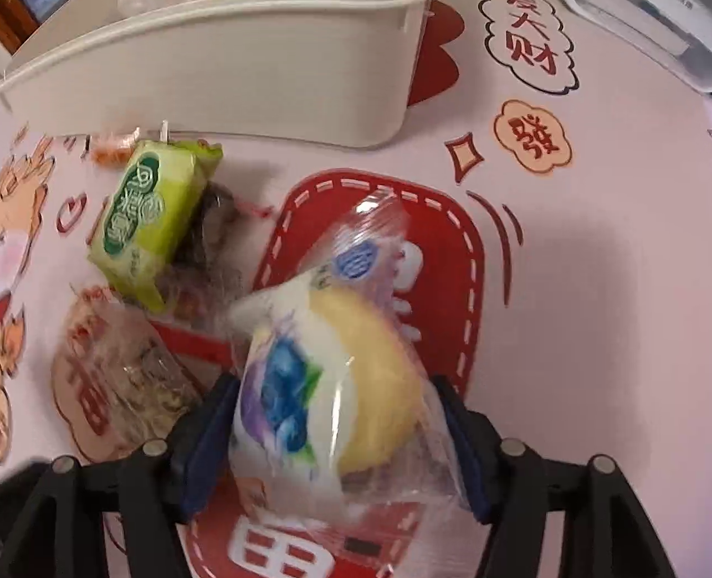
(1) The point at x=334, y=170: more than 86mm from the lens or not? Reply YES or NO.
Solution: YES
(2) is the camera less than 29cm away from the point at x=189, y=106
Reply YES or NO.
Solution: YES
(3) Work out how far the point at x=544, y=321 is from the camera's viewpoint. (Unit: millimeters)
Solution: The camera is 127mm from the point at x=544, y=321.
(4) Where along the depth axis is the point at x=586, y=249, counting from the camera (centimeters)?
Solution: I'd say 13.6cm.
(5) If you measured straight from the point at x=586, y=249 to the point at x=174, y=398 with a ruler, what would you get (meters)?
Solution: Straight line: 0.199m.
